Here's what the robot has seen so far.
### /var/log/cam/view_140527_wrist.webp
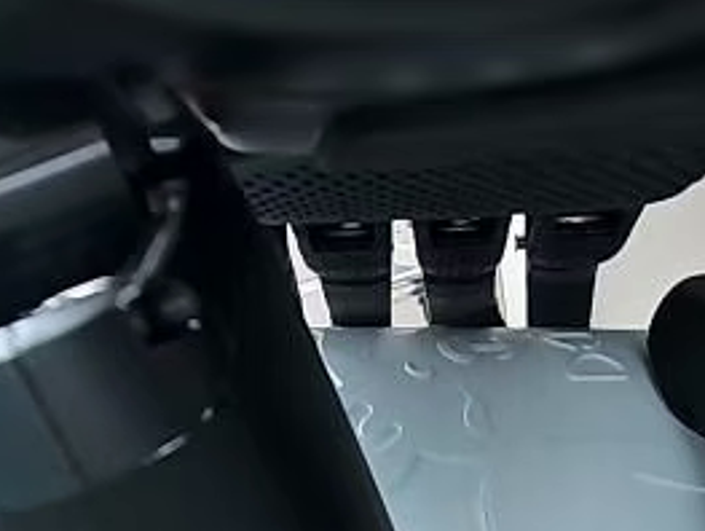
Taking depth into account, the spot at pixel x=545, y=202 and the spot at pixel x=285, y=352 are 0.032m apart.
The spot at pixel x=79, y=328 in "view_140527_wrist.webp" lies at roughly 0.058m from the camera.
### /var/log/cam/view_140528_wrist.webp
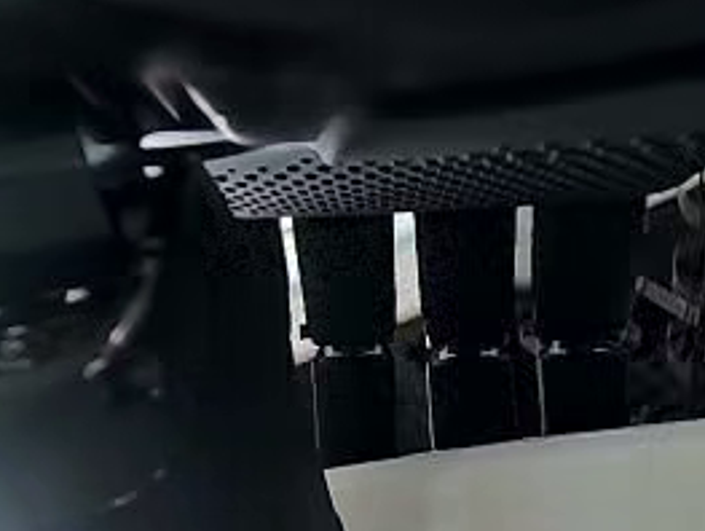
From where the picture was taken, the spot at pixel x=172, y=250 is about 0.063m away.
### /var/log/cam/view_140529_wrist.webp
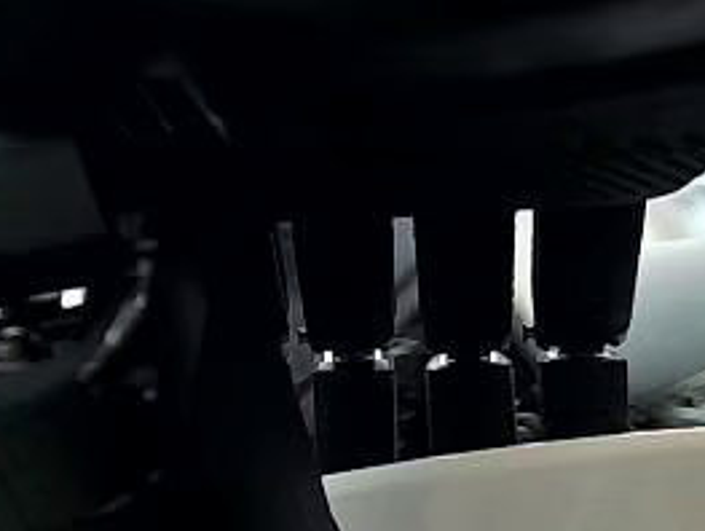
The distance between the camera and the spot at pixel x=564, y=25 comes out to 0.051m.
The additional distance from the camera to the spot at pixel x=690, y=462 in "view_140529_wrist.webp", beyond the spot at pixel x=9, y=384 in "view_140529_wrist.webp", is 0.060m.
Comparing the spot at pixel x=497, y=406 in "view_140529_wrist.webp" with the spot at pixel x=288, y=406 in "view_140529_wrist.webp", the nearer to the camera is the spot at pixel x=288, y=406 in "view_140529_wrist.webp".
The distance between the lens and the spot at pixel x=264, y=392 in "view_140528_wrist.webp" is 0.070m.
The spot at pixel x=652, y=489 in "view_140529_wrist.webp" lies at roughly 0.116m from the camera.
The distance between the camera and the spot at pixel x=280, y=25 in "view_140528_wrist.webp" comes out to 0.051m.
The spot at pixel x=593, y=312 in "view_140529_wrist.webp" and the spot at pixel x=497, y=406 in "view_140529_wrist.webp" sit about 0.022m from each other.
